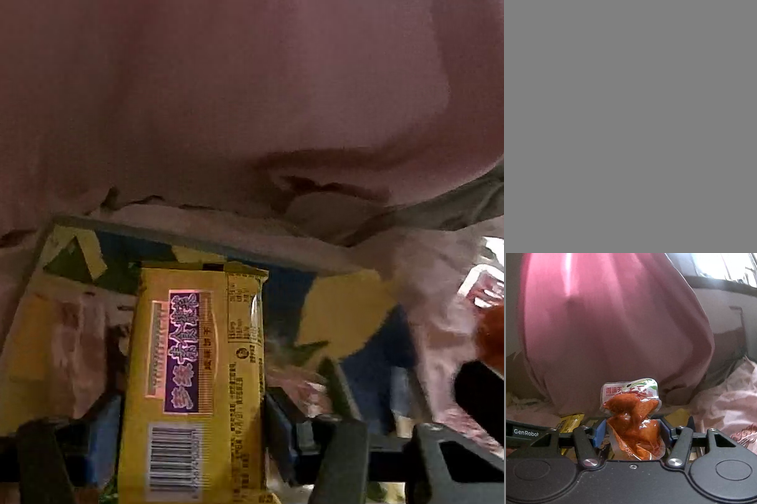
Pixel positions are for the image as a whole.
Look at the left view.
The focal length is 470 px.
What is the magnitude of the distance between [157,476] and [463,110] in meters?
0.541

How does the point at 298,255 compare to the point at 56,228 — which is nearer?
the point at 56,228

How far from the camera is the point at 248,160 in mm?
611

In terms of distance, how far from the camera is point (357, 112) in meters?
0.546

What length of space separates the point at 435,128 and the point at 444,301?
0.213 m

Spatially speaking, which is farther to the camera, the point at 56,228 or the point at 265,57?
the point at 265,57

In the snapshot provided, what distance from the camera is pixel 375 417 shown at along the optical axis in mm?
391

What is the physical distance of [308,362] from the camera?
41.8 centimetres

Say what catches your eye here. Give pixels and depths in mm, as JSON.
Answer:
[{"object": "yellow snack packet", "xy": [195, 391], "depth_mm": 141}, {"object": "colourful flat box", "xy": [350, 316], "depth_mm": 472}]

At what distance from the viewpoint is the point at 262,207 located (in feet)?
2.199

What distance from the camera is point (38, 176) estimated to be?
51.7 cm

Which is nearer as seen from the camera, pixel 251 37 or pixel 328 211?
pixel 251 37

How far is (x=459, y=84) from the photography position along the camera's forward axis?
49.9cm

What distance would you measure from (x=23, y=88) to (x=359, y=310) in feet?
1.495

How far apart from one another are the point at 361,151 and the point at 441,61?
0.523 feet

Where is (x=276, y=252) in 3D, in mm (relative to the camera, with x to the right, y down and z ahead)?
(26, 1, 490)

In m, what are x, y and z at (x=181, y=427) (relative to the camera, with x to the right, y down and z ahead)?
(-0.020, 0.052, 0.130)

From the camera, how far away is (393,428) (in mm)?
382
